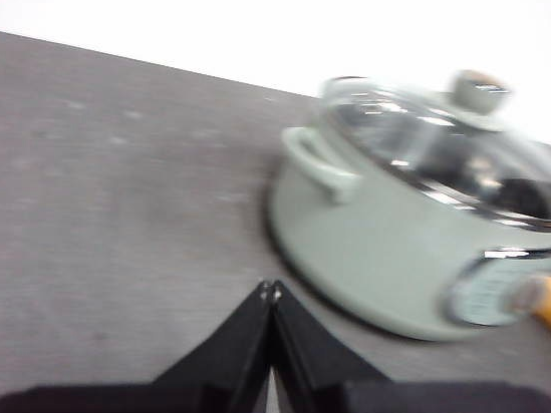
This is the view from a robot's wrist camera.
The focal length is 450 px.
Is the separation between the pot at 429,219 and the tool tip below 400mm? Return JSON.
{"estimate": true}
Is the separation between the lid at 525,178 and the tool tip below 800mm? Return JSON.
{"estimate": true}
